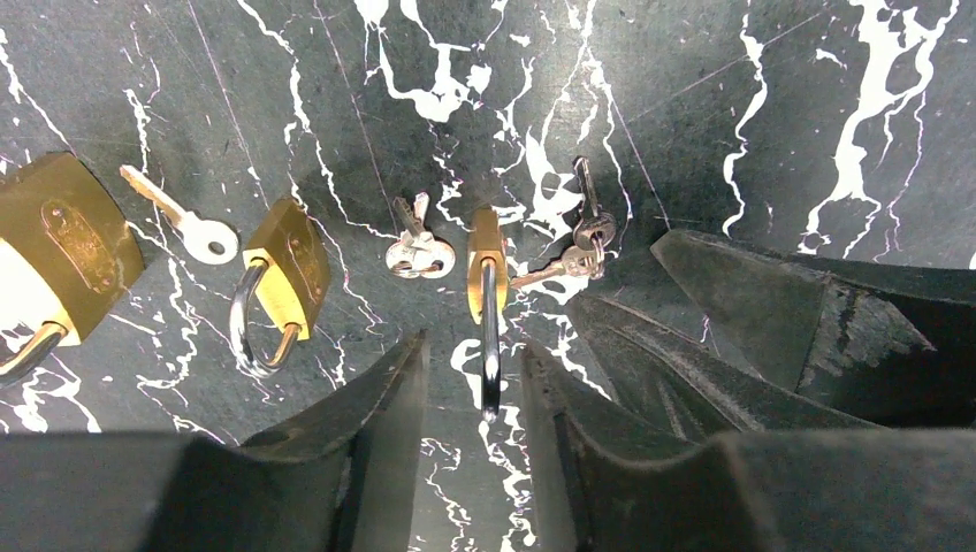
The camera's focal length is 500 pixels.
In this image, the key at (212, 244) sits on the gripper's left.
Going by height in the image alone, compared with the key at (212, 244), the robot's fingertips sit lower.
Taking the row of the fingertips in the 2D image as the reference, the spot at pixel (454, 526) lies below it.
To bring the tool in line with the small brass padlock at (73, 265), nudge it left.
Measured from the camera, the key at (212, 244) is 7.0 inches away.
